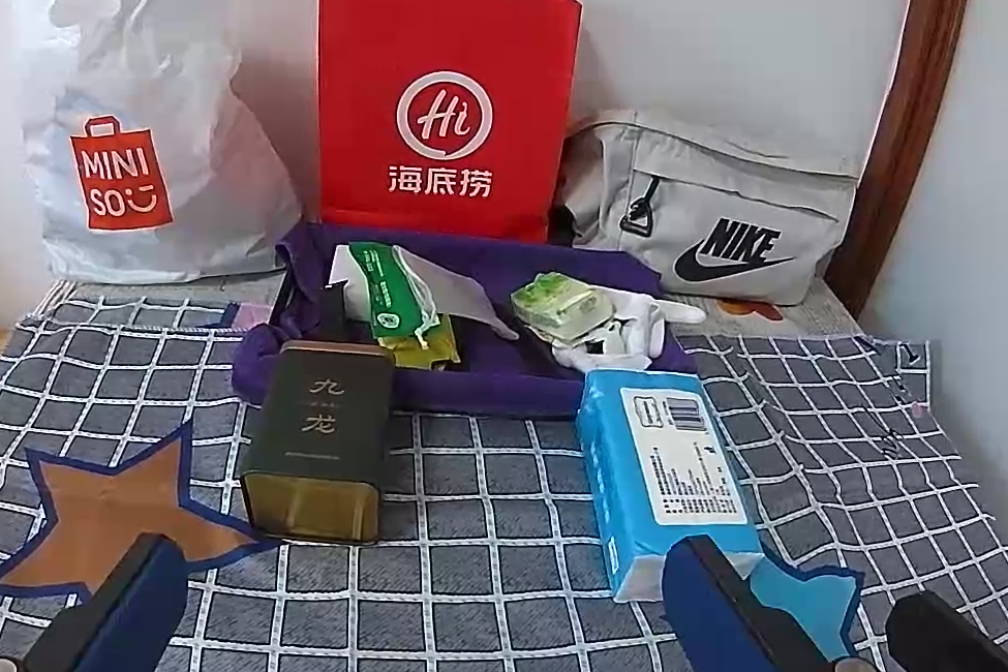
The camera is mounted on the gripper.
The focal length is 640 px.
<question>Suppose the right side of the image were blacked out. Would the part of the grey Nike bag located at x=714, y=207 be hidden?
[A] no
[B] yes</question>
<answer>[B]</answer>
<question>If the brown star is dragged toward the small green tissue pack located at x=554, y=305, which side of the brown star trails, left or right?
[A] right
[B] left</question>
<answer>[B]</answer>
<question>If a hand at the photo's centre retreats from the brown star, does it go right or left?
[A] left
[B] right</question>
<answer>[B]</answer>
